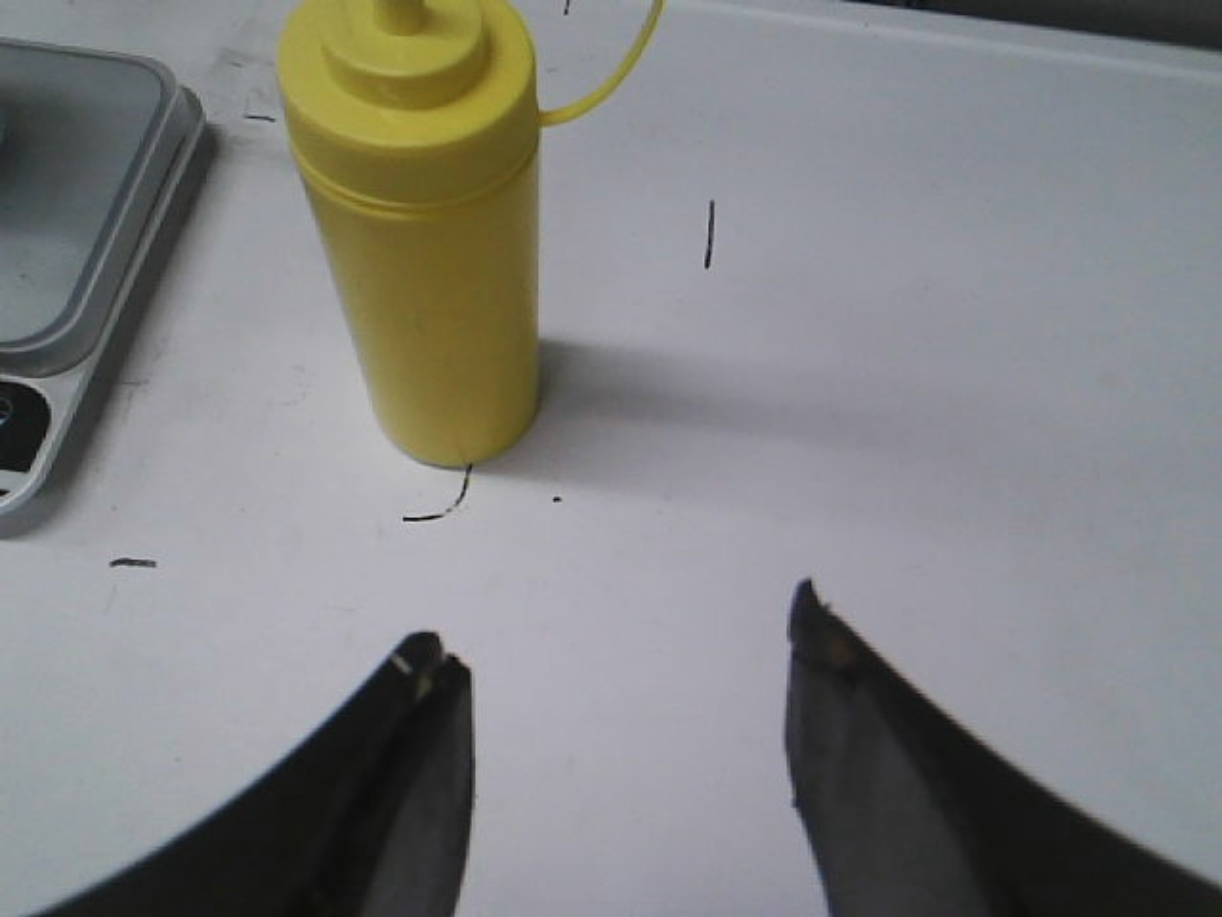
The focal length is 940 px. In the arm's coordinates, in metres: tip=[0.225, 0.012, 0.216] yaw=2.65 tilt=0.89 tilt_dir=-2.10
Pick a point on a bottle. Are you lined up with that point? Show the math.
Bottle: at (413, 115)
Where the gripper would land if it went straight down: (597, 872)
Offset right in the image ≈ -0.046 m
Offset up in the image ≈ 0.140 m
Image right, in the arm's axes = (cos(yaw), sin(yaw)) = (cos(2.65), sin(2.65)) = (-0.882, 0.472)
Image up, in the arm's axes = (-sin(yaw), cos(yaw)) = (-0.472, -0.882)
Move = offset right × image right + offset up × image up = -0.046 × (-0.882, 0.472) + 0.140 × (-0.472, -0.882) = (-0.026, -0.145) m
Target = tip + move = (0.225, 0.012) + (-0.026, -0.145) = (0.199, -0.133) m
Distance to move = √((-0.026)² + (-0.145)²) = 0.147 m
Lined up (within 0.02 m)? 0.147 ≥ 0.02, so no
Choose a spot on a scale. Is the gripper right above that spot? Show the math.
Scale: at (100, 128)
Where the gripper would land if it went straight down: (597, 872)
Offset right in the image ≈ -0.194 m
Offset up in the image ≈ 0.259 m
Image right, in the arm's axes = (cos(yaw), sin(yaw)) = (cos(2.65), sin(2.65)) = (-0.882, 0.472)
Image up, in the arm's axes = (-sin(yaw), cos(yaw)) = (-0.472, -0.882)
Move = offset right × image right + offset up × image up = -0.194 × (-0.882, 0.472) + 0.259 × (-0.472, -0.882) = (0.049, -0.320) m
Target = tip + move = (0.225, 0.012) + (0.049, -0.320) = (0.274, -0.308) m
Distance to move = √(0.049² + (-0.320)²) = 0.324 m
Lined up (within 0.02 m)? 0.324 ≥ 0.02, so no
